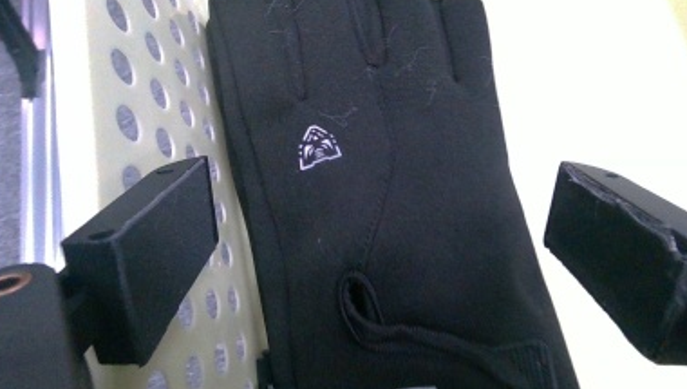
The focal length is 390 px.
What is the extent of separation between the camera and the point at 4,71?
107.3 centimetres

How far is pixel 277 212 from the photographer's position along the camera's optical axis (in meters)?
0.13

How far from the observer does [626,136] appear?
0.15m

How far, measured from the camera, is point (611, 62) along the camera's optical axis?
6.12 inches

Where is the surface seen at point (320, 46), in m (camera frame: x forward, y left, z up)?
(0.139, 0.008, 0.053)

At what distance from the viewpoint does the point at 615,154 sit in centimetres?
14.7

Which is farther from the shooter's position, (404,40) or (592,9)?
(592,9)

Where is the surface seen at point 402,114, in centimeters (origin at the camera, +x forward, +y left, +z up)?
(13.3, -2.0, 2.7)

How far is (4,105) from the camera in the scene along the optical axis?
1.05m

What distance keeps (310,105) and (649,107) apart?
0.443 feet

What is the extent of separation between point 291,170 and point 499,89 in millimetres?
90

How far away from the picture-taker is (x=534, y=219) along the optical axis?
0.14 metres

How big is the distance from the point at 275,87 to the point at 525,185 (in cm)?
9.8

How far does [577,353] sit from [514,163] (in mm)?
71

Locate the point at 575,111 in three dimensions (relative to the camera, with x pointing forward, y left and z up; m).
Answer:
(0.151, -0.092, 0.033)

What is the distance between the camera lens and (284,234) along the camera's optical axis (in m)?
0.13

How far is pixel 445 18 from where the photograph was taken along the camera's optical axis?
143mm

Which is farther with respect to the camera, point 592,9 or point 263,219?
point 592,9

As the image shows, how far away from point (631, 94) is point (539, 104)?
0.126ft

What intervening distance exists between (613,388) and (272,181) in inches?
5.39

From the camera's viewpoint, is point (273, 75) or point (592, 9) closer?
point (273, 75)
